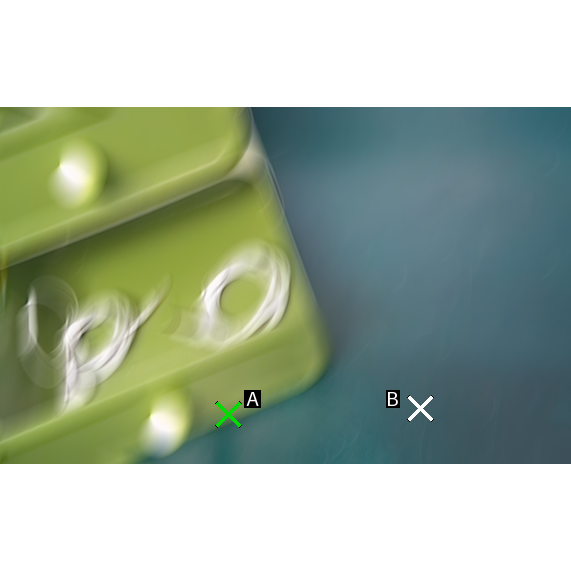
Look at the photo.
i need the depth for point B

10.7 inches.

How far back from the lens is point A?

11.4 inches.

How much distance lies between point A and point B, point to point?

4.8 inches.

